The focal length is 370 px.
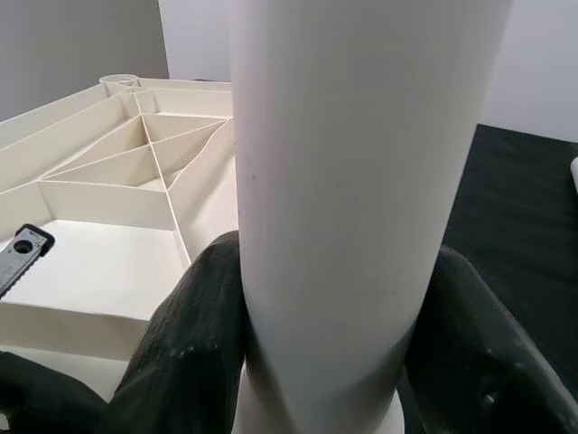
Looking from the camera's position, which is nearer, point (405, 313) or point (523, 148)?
point (405, 313)

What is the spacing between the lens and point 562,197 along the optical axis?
37.3 cm

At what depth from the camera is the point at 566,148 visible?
447mm

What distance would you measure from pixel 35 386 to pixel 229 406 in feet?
0.303

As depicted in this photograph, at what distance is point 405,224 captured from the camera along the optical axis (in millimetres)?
53

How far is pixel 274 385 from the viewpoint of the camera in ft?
0.223

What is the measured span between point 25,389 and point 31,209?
198 millimetres

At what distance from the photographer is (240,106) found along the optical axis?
0.054 meters

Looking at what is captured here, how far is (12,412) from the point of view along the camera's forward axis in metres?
0.112

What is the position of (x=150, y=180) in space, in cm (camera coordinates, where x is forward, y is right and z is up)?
(34.4, -13.2, 3.1)

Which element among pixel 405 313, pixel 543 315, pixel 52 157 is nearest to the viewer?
pixel 405 313

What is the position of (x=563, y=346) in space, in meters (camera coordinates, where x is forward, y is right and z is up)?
(0.205, 0.154, -0.075)

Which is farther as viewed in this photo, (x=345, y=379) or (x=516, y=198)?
(x=516, y=198)

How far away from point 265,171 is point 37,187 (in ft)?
0.958

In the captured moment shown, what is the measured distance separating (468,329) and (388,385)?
2.1cm

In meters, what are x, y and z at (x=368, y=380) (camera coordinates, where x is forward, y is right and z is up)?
(0.065, 0.014, -0.030)

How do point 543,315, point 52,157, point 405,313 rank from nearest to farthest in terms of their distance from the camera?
point 405,313 → point 543,315 → point 52,157

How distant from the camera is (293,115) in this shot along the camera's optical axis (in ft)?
0.161

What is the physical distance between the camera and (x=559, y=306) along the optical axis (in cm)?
23.0

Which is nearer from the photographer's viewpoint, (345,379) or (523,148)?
(345,379)

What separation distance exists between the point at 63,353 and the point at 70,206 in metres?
0.140

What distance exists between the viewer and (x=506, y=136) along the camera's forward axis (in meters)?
0.473

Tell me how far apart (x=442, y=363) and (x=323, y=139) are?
0.144ft
